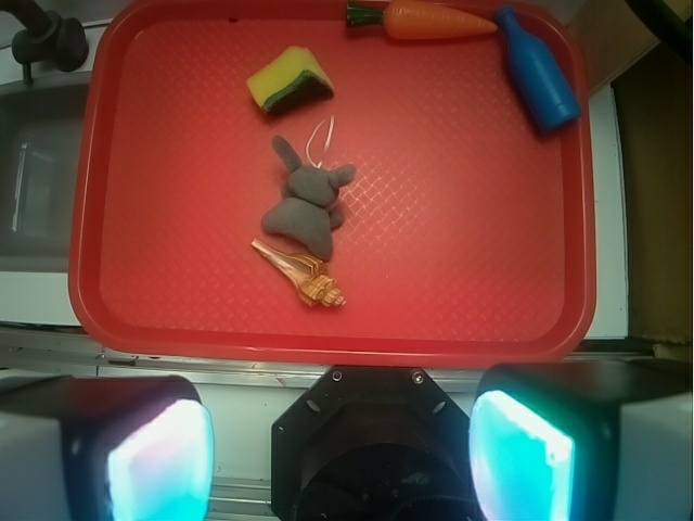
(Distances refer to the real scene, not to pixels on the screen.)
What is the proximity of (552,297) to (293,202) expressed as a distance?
21.5 cm

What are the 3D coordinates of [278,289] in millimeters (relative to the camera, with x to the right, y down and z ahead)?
(-40, 18, 277)

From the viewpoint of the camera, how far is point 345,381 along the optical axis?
259mm

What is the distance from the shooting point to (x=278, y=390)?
27.3cm

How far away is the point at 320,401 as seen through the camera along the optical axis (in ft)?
0.837

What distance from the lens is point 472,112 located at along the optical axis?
286 millimetres

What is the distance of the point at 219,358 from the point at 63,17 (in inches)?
13.40

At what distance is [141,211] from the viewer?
0.927ft

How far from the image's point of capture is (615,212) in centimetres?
28.3

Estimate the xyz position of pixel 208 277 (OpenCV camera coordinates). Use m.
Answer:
(-0.094, 0.009, 0.278)

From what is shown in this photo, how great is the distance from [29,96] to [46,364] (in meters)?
0.237

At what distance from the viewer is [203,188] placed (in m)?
0.283

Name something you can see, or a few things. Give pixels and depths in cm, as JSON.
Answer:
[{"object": "tray", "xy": [477, 294], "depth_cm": 27.6}, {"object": "green sponge", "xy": [287, 80], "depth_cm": 25.6}]

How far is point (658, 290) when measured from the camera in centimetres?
26.2

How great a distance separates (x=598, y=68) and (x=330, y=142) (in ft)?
0.751
